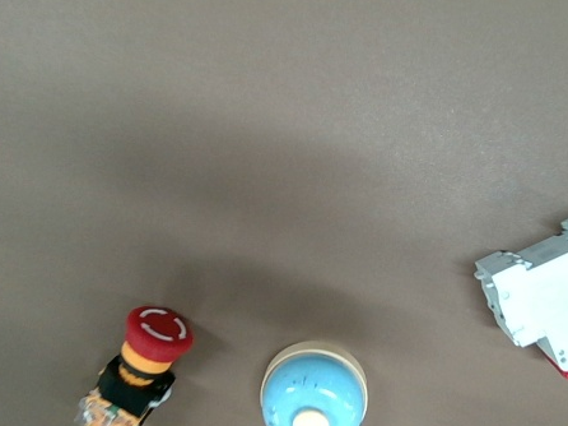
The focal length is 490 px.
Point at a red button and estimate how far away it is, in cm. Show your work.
Position in the image: (157, 332)
Opposite edges: (127, 332), (193, 336)
Size in the image = √((193 - 127)² + (336 - 332)²) = 66 px
Real size ≈ 3.6 cm
Depth = focal length × real size / size in the image = 490 × 3.6 / 66 = 26.7 cm
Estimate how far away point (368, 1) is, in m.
0.25
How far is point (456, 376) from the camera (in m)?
0.30
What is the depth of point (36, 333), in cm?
29.9
